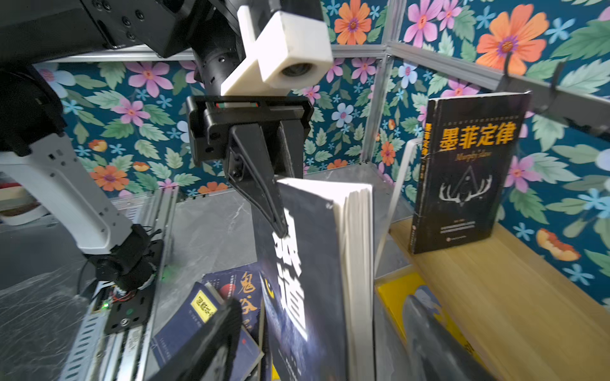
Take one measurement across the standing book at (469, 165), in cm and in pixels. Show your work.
Real size ≈ 21.2 cm
Edge pixels: (457, 246), (480, 95)
Size in pixels = sqrt((480 - 457)^2 + (246 - 95)^2) = 153 px
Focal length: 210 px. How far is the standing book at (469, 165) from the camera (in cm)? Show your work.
Depth = focal length * real size / size in pixels = 210 * 21.2 / 153 = 29.1 cm
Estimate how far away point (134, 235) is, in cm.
42.3
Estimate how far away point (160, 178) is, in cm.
71.2
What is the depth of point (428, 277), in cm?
30.6
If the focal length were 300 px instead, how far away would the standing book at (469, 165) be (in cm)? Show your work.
Depth = focal length * real size / size in pixels = 300 * 21.2 / 153 = 41.6 cm
